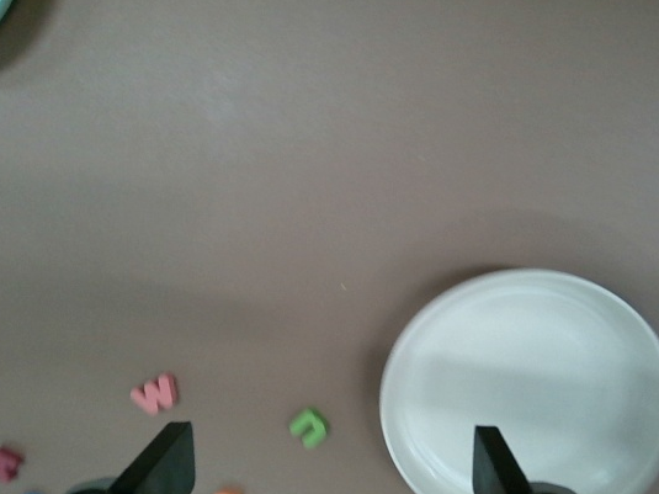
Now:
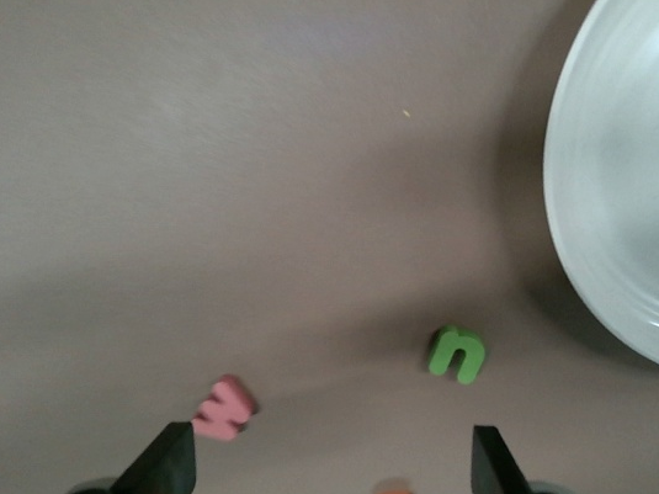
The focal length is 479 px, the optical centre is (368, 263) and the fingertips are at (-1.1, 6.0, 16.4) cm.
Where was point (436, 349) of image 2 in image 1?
[298, 419]
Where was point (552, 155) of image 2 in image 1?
[397, 361]
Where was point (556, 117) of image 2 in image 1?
[408, 338]
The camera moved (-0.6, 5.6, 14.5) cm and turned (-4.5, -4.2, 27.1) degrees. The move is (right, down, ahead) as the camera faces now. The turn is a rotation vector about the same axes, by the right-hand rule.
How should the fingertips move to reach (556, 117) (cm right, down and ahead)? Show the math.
In image 1: (408, 338)
Lens distortion: small
Corrected for the turn = (408, 338) rotated by (4.5, 4.2, -27.1) degrees = (463, 267)
Parallax in y = 267 − 117 = 150 px
Pixels from centre = 267 − 263 = 4 px
Depth = (focal length × move down − pixels from centre × move ahead) / parallax = (479 × 5.6 − 4 × 14.5) / 150 = (2682.4 − 58) / 150 = 2624.4 / 150 = 17.5 cm
Right of the camera = (x − centre x) × depth / focal length = (556 − 368) × 17.5 / 479 = 6.9 cm
Down from the camera = (y − centre y) × depth / focal length = (117 − 263) × 17.5 / 479 = -5.3 cm
From the fingertips = (right, down, depth) − fingertips = (6.9, -5.3, 17.5) − (-1.1, 6.0, 16.4) = (8.0, -11.3, 1.1) cm
Between the fingers? no
